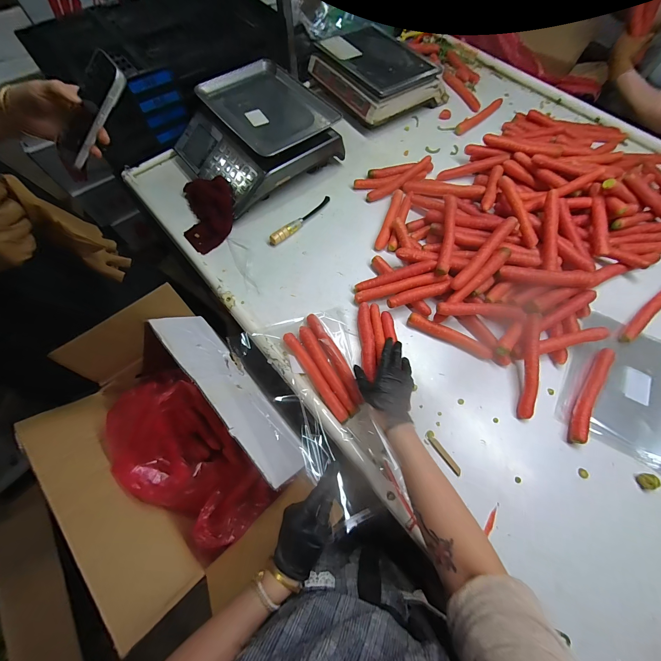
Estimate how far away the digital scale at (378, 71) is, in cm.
83.5
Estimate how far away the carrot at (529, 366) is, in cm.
51.6
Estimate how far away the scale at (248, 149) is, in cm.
72.9
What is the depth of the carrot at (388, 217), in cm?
68.7
